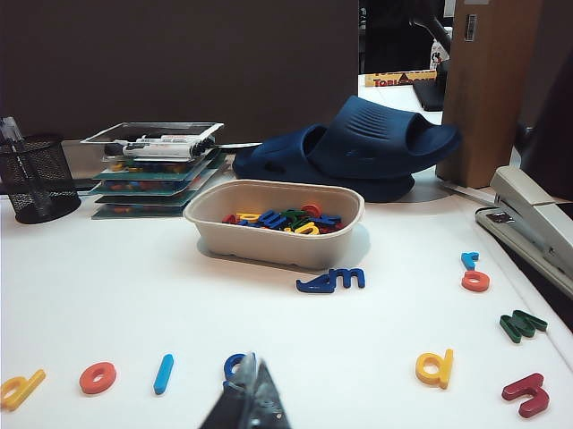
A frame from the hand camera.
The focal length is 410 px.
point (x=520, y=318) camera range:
12.7 inches
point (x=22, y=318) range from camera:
14.6 inches
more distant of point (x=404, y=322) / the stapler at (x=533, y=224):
The stapler at (x=533, y=224)
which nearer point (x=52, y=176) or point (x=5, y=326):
Point (x=5, y=326)
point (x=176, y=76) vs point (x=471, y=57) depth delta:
7.2 inches
